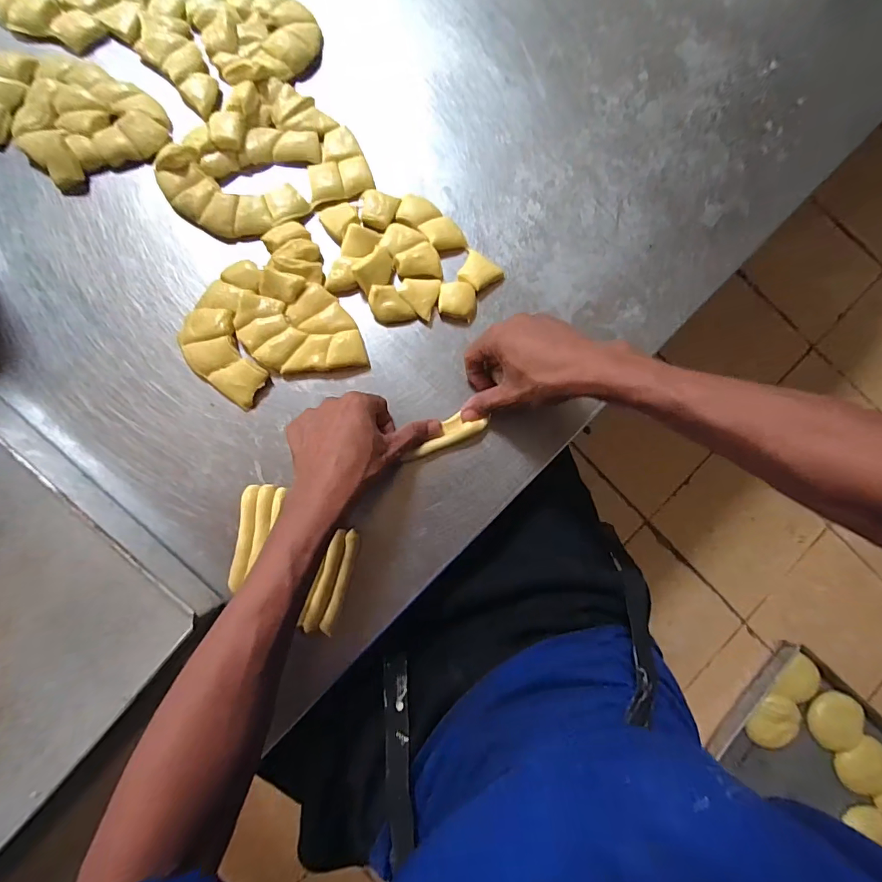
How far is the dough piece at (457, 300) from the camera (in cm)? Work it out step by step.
Endpoints: (456, 280), (456, 320)
True span ~ 4.2 cm
Apparent span = 320 - 280 = 40 px
Focal length ~ 430 px
Distance from the camera = focal length * true span / apparent span = 430 * 4.2 / 40 = 45.1 cm
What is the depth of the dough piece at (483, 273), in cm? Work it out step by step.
Endpoints: (466, 254), (503, 278)
True span ~ 4.7 cm
Apparent span = sqrt((503 - 466)**2 + (278 - 254)**2) = 44 px
Distance from the camera = focal length * true span / apparent span = 430 * 4.7 / 44 = 45.9 cm
